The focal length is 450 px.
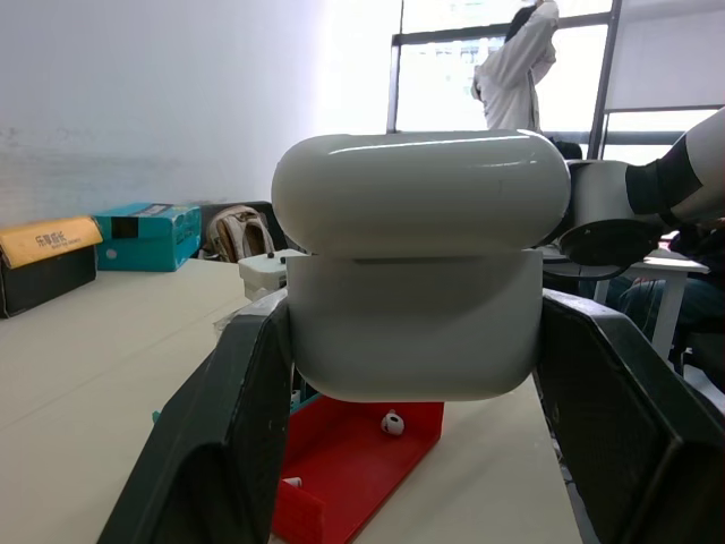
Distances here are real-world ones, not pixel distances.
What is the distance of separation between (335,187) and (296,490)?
19.4 centimetres

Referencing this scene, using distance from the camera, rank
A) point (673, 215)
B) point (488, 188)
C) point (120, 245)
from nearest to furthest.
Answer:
point (488, 188) → point (673, 215) → point (120, 245)

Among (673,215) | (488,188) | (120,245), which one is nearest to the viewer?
(488,188)

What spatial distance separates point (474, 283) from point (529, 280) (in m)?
0.011

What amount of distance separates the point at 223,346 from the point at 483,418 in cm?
34.6

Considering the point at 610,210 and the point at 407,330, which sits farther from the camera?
the point at 610,210

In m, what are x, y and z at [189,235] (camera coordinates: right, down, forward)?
(-0.360, -0.088, 0.955)

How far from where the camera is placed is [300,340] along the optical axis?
0.091m

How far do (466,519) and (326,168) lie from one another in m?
0.266

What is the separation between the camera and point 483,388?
8.6 centimetres

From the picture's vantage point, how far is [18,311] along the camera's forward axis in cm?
57.9

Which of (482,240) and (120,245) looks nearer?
(482,240)

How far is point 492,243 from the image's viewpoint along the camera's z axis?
7.6 cm

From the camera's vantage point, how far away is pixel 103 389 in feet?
1.316

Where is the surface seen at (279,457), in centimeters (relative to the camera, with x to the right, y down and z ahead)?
(-1.4, 3.3, 8.0)

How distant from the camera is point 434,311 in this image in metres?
0.084

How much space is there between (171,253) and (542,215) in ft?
2.736

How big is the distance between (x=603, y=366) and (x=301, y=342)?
5.5 cm

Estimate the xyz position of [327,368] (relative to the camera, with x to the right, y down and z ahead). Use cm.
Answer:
(-0.6, 1.9, 8.9)

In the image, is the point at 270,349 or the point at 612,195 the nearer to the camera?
the point at 270,349

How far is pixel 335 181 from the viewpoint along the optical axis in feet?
0.238

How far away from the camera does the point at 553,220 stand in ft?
0.246

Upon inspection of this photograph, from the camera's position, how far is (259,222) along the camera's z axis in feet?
4.269
